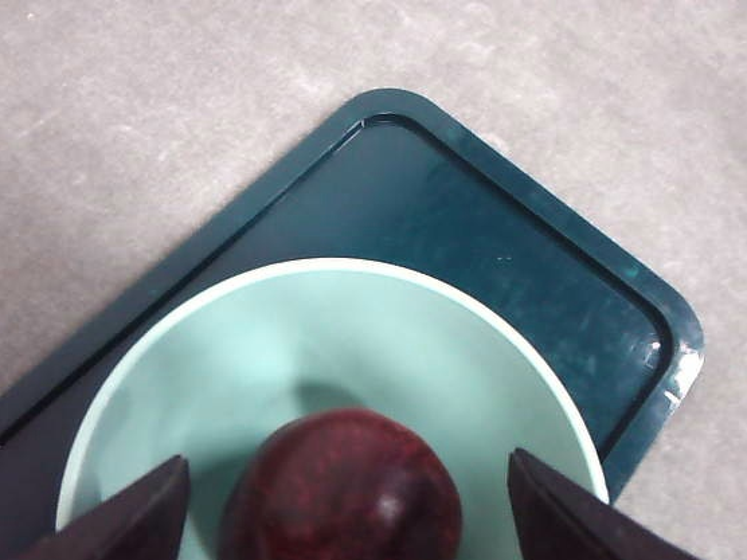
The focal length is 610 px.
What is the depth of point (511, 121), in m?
0.257
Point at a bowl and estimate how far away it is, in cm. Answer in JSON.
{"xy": [285, 341], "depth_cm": 18.2}
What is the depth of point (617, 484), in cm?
20.0
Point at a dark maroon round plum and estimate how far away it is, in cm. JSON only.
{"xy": [339, 531], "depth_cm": 13.0}
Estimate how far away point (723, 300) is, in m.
0.236
